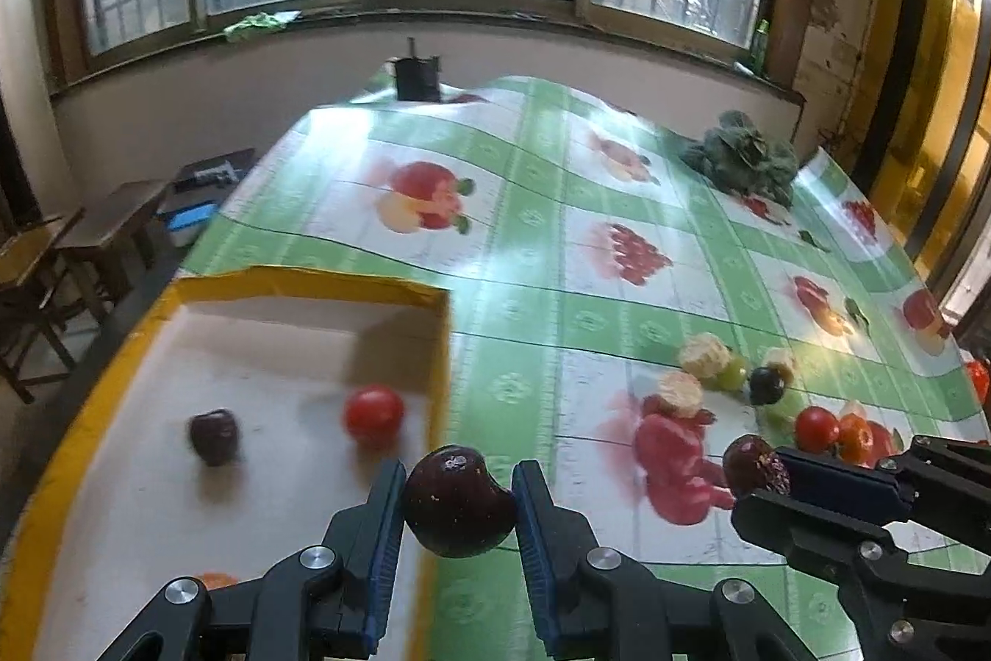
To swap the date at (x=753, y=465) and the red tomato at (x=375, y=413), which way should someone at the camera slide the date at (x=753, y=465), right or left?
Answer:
left
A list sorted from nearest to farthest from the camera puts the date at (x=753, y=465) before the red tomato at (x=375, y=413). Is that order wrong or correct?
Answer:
correct
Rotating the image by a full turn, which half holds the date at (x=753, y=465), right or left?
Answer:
right
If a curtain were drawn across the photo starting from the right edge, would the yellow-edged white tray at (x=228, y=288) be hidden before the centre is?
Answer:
no
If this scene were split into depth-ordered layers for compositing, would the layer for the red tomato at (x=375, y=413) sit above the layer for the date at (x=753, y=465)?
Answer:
no
